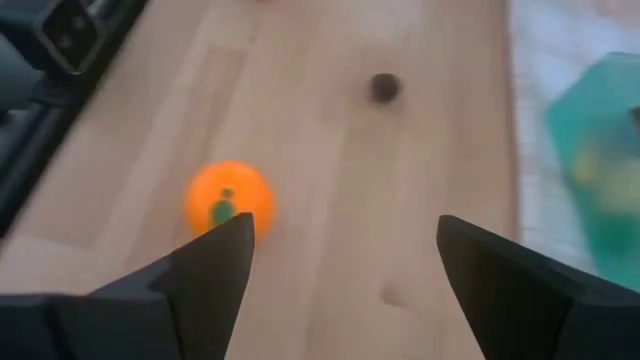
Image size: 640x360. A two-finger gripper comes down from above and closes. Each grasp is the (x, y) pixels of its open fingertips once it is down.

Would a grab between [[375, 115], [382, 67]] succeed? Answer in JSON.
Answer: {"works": true}

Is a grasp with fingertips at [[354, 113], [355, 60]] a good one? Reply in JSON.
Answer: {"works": false, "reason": "misses"}

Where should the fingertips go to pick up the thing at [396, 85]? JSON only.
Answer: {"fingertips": [[378, 120], [386, 65]]}

